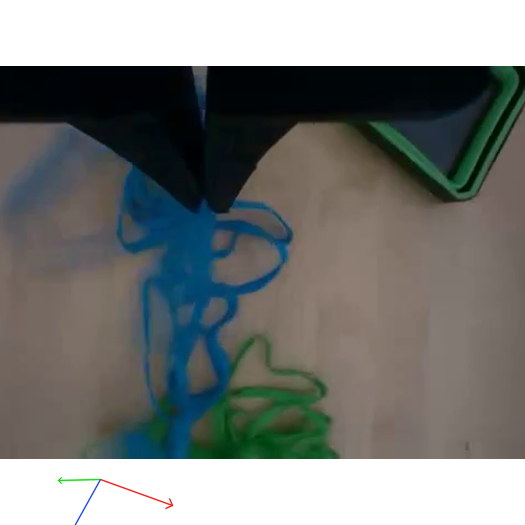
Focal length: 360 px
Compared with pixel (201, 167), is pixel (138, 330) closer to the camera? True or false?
False.
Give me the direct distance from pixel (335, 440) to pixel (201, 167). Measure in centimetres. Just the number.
21.2
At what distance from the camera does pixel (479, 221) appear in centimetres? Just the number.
26.5
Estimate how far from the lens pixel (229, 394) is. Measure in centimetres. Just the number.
20.6
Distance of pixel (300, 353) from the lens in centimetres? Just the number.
22.1
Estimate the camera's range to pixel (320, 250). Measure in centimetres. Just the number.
22.3
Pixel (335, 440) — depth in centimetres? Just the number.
23.1
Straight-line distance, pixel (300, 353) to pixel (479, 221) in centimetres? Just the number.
16.3
